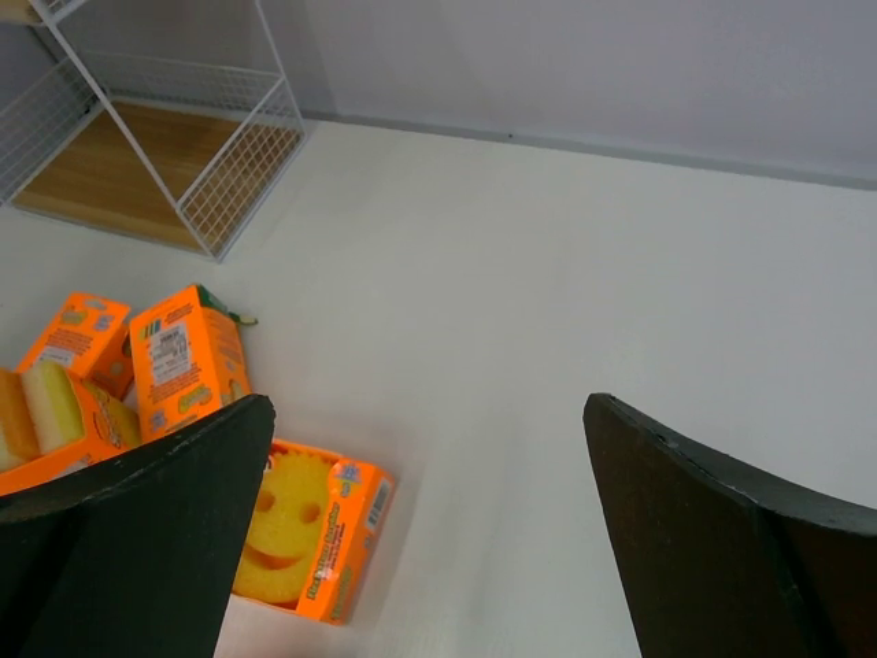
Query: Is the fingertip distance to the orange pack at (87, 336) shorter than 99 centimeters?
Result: Yes.
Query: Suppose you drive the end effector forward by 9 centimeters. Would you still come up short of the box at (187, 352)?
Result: Yes.
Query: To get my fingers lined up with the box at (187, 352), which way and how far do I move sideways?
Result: Around 19.5 centimeters to the left.
